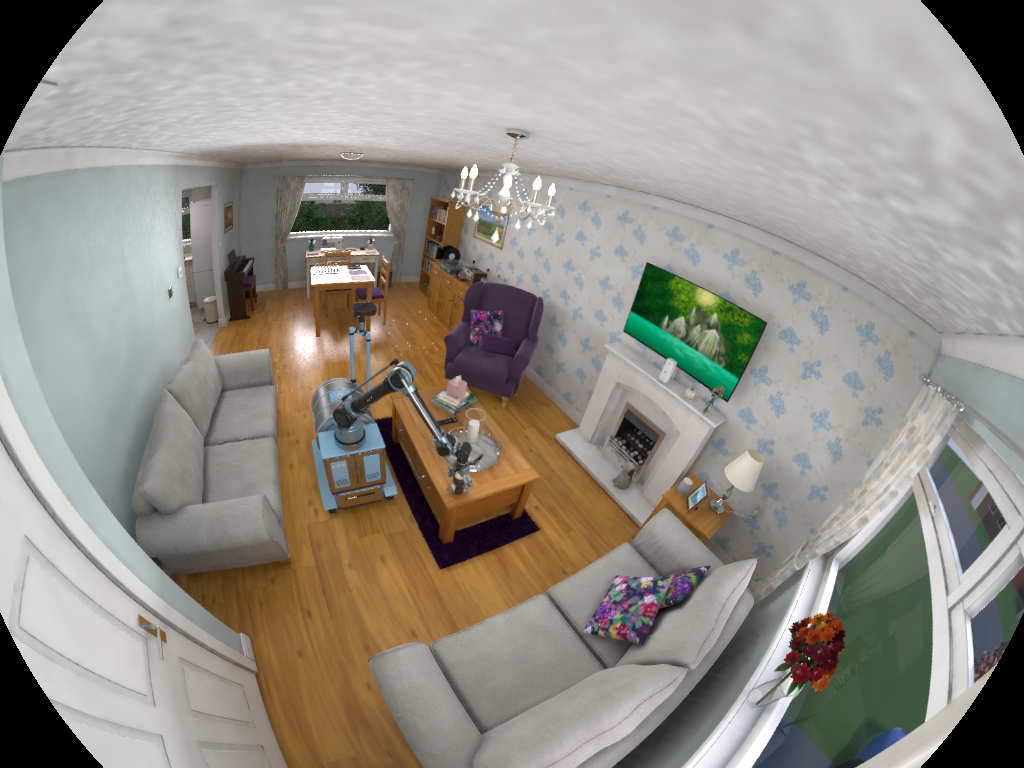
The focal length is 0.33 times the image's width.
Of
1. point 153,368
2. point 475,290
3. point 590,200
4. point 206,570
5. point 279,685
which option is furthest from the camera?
point 475,290

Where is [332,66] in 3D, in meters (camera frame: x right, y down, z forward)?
(-0.498, -0.882, 0.542)

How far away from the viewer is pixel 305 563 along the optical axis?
164.5 centimetres

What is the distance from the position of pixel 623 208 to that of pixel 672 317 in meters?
1.142

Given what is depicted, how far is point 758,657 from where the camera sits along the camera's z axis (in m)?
0.897

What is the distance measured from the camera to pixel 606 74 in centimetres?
50.2

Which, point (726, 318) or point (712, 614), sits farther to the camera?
point (726, 318)

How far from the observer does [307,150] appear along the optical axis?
2.700m

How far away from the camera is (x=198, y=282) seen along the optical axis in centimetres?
365.7

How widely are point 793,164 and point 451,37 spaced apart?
34.25 inches

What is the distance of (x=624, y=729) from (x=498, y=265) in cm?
476.0

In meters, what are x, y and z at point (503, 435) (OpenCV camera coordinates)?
(-0.062, 0.375, 2.440)

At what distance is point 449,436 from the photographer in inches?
68.76

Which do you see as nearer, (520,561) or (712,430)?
(520,561)

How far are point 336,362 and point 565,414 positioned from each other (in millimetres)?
2717

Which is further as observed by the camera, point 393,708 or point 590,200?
point 590,200

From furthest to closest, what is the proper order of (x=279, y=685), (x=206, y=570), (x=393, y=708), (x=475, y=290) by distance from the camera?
(x=475, y=290)
(x=206, y=570)
(x=279, y=685)
(x=393, y=708)

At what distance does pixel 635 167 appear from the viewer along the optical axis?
4.880 ft

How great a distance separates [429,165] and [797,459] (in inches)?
248.48

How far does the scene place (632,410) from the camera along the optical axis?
2.856 metres

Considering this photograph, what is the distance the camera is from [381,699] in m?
1.102

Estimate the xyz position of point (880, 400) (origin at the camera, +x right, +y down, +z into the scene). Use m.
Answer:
(2.255, 0.101, 1.173)

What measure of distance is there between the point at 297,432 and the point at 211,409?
2.801 feet
